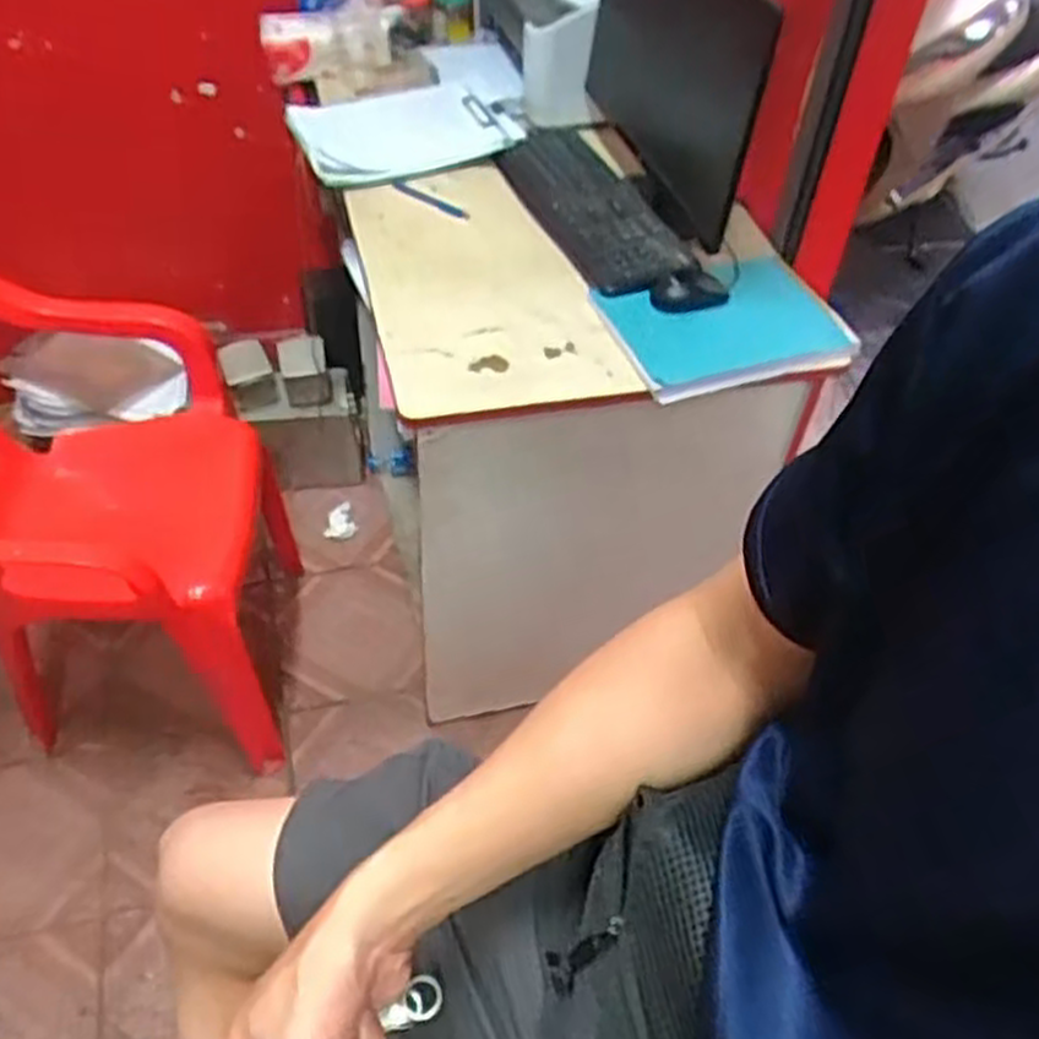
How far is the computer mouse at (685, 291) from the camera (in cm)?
128.3
